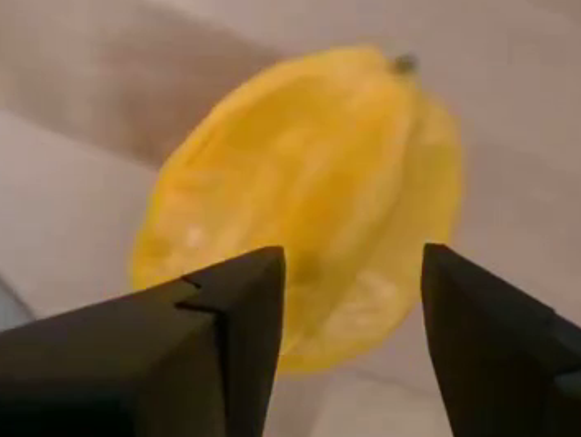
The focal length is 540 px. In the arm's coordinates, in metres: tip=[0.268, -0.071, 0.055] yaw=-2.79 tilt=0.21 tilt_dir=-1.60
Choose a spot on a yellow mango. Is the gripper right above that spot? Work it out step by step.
Yellow mango: pixel (304, 202)
Where the gripper would land: (344, 248)
Offset right in the picture ~ -0.009 m
Offset up in the picture ~ 0.010 m
Picture right, in the arm's axes = (cos(yaw), sin(yaw)) = (cos(-2.79), sin(-2.79)) = (-0.939, -0.344)
Picture up, in the arm's axes = (-sin(yaw), cos(yaw)) = (0.344, -0.939)
Move = offset right * picture right + offset up * picture up = -0.009 * (-0.939, -0.344) + 0.010 * (0.344, -0.939) = (0.012, -0.006) m
Target = tip + move = (0.268, -0.071) + (0.012, -0.006) = (0.280, -0.077) m
Length of the move = sqrt(0.012**2 + (-0.006)**2) = 0.013 m
Lined up (within 0.02 m)? 0.013 < 0.02, so yes
